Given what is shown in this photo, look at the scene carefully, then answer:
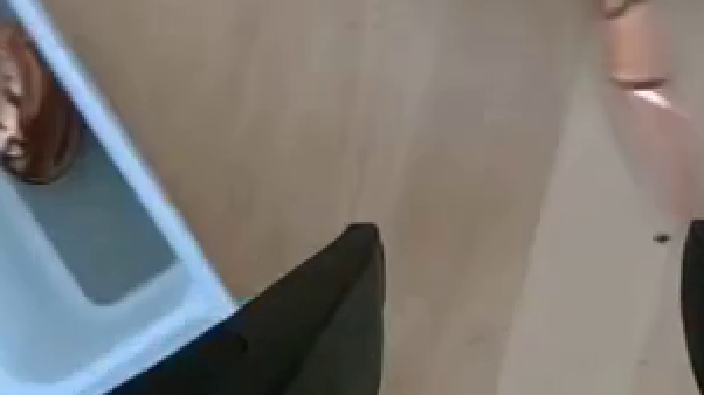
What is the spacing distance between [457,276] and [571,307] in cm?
4.1

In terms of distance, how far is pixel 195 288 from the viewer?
21.0 centimetres

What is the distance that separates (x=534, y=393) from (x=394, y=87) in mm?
114

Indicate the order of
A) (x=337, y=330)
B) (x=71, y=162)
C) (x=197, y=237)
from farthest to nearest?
(x=197, y=237)
(x=71, y=162)
(x=337, y=330)

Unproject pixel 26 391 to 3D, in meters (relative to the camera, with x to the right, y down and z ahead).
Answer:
(-0.085, 0.051, 0.219)

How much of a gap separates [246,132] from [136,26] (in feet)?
0.161

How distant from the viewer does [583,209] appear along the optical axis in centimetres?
25.1

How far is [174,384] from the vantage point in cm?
6.5

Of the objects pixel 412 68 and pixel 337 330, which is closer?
pixel 337 330

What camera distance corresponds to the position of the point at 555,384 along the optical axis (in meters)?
0.256

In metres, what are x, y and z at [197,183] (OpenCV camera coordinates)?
(-0.049, -0.005, 0.255)

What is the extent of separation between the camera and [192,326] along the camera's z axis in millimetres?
212

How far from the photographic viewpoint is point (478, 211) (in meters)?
0.252

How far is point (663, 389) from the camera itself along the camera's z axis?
255 millimetres

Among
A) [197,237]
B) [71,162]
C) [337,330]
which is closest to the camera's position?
[337,330]

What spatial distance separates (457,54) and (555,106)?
0.124 feet

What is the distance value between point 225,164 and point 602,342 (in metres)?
0.140

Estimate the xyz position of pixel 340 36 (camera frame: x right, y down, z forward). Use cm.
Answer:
(-0.3, -5.4, 24.9)

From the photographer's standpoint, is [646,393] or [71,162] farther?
[646,393]

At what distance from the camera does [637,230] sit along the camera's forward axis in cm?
25.1

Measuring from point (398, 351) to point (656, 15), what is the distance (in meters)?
0.144

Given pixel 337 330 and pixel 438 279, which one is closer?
pixel 337 330

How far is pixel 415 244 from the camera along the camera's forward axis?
254 millimetres
